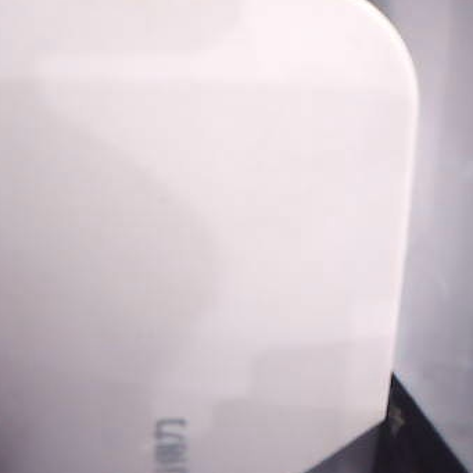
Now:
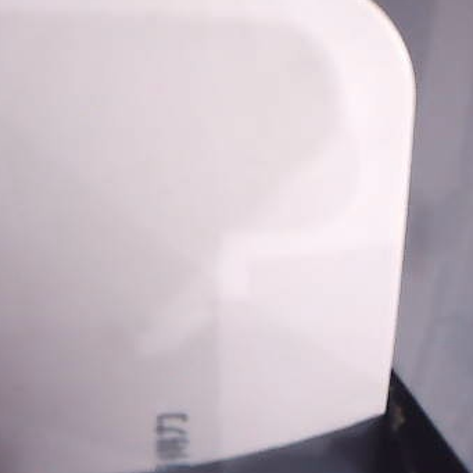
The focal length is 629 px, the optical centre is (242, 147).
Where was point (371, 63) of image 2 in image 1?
moved
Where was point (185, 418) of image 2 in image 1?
moved
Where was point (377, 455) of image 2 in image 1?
on the gripper
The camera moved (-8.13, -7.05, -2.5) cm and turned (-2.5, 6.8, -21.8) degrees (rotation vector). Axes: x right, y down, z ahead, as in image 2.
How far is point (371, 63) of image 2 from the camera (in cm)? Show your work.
Same point in image 1: it moved, so can't triangulate
Depth by eye ≈ 7.5 cm
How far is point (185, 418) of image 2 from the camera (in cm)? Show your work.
Same point in image 1: it moved, so can't triangulate
Depth by eye ≈ 8.8 cm
